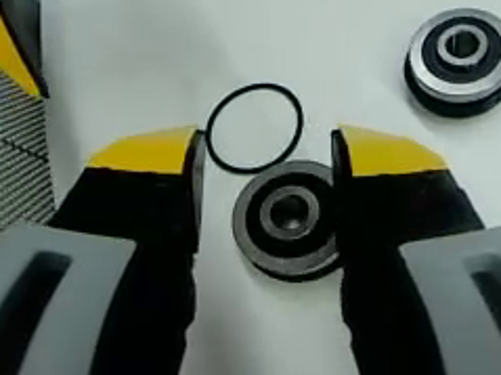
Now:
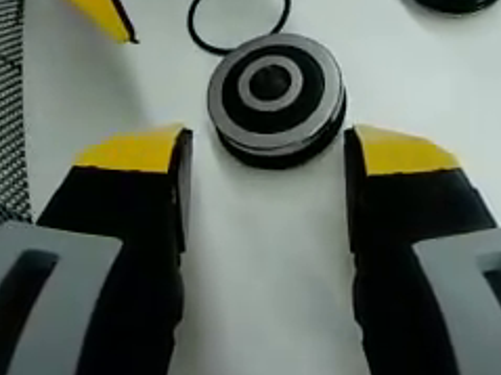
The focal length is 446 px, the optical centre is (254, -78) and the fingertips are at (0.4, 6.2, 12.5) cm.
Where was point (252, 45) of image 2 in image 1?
[271, 170]
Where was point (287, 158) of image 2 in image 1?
[307, 275]
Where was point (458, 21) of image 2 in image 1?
[465, 122]
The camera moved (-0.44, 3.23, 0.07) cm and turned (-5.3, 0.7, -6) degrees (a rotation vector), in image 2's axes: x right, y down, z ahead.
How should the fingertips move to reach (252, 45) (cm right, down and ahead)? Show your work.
In image 1: (271, 170)
Lens distortion: too large to triangulate
Depth by eye ≈ 13.8 cm
Right of the camera = (x − centre x) × depth / focal length = (252 − 254) × 13.8 / 446 = -0.1 cm
Down from the camera = (y − centre y) × depth / focal length = (45 − (-78)) × 13.8 / 446 = 3.8 cm
Offset = (right, down, depth) − fingertips = (-0.1, 3.8, 13.8) − (0.4, 6.2, 12.5) = (-0.5, -2.4, 1.3) cm
Would closing now pinch that exact spot? no
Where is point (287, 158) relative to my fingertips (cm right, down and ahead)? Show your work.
In image 1: (307, 275)
Lens distortion: too large to triangulate
Depth by eye ≈ 11.6 cm
Right of the camera ≈ 1.0 cm
Down from the camera ≈ 6.9 cm
Offset = (right, down, depth) − fingertips = (1.0, 6.9, 11.6) − (0.4, 6.2, 12.5) = (0.6, 0.7, -0.9) cm
Would closing now pinch that exact spot? yes
